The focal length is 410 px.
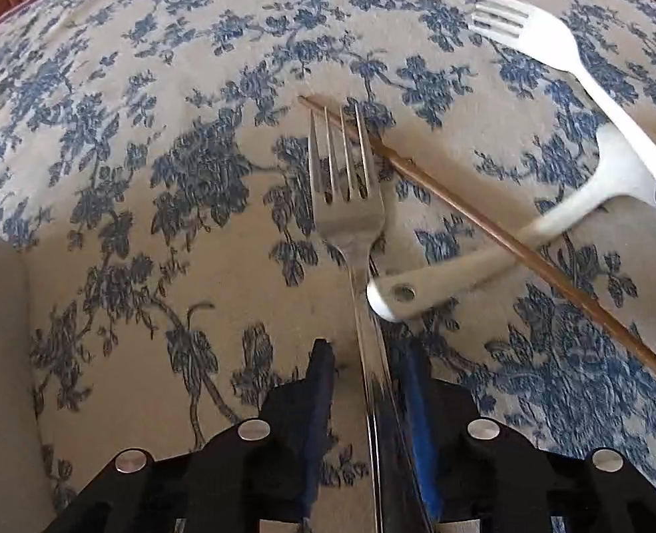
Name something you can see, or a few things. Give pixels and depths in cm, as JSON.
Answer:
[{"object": "metal fork", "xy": [350, 202], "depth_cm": 15.7}]

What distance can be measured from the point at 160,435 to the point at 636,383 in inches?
6.69

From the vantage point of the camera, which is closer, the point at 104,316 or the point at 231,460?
the point at 231,460

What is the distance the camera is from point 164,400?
130mm

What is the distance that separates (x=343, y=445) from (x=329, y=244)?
0.233 ft

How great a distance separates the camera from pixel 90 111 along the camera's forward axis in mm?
208

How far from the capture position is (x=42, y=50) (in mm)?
267

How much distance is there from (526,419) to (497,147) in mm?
115

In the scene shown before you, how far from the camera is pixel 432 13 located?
21.9 cm

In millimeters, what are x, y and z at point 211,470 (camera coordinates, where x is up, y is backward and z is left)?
(-38, -67, 22)

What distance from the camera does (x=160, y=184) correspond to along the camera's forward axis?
173 mm

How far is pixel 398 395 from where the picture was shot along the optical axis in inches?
4.80

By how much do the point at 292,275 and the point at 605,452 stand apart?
113 mm

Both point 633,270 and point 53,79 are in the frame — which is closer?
point 633,270

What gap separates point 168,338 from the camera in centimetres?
14.0

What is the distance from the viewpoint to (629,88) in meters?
0.180

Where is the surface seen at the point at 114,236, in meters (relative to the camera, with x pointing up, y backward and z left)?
(0.012, -0.163, 0.094)
